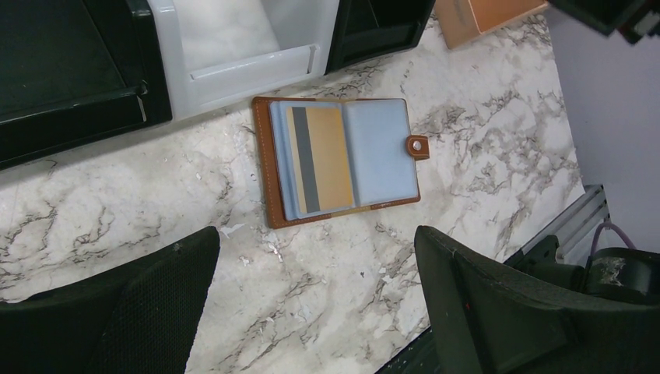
fingertip-to-gold card distance (cm): 13.9
sideways alignment to the card holder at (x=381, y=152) (cm; count right as positive): 5.4
